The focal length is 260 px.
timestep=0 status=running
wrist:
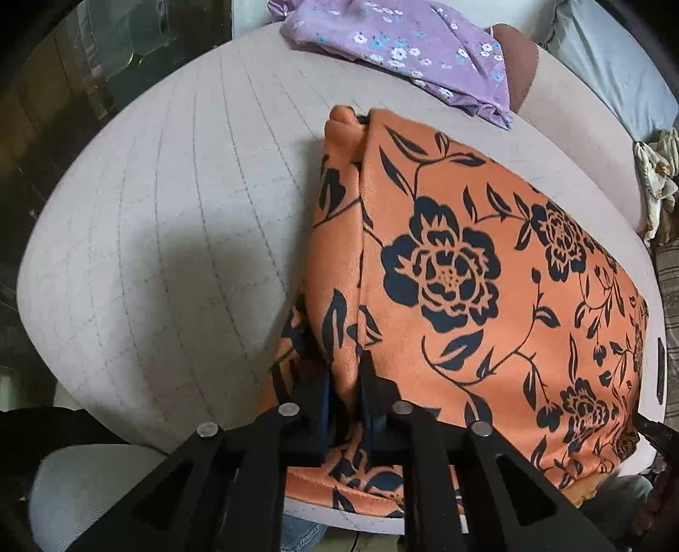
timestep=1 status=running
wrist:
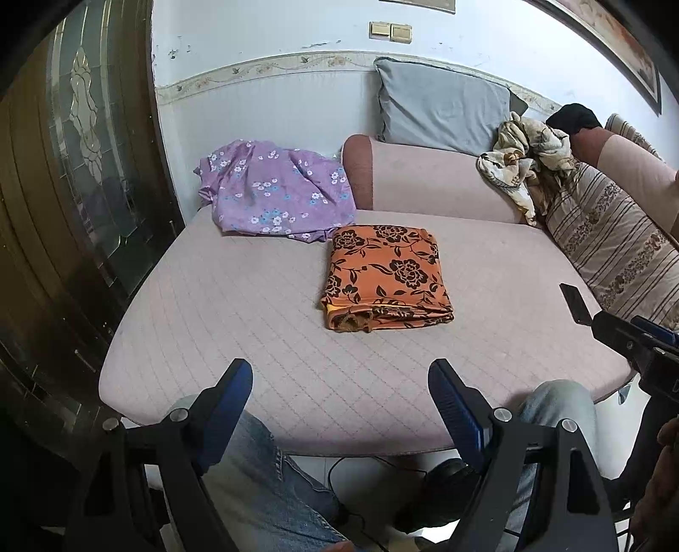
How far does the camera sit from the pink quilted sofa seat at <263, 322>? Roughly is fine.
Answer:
Close to 48 centimetres.
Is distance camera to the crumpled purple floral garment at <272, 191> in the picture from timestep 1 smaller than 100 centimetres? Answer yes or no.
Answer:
Yes.
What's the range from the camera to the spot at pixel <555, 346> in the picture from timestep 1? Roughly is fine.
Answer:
42 centimetres, roughly.
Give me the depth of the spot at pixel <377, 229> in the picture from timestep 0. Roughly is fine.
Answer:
Its depth is about 13 centimetres.
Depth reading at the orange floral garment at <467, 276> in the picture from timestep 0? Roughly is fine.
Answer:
Approximately 14 centimetres.
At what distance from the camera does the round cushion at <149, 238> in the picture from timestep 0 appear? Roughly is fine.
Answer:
Somewhere near 15 centimetres.
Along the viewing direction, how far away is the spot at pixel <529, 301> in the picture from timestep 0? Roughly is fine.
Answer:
Roughly 15 centimetres from the viewpoint.
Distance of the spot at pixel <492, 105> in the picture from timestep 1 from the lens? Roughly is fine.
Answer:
It's 70 centimetres away.
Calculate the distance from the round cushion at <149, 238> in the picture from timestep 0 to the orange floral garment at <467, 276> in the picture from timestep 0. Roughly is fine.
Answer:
My estimate is 21 centimetres.
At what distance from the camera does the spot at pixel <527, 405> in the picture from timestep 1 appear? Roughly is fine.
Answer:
Approximately 29 centimetres.
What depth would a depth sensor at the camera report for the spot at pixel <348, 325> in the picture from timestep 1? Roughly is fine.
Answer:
It's roughly 46 centimetres from the lens.
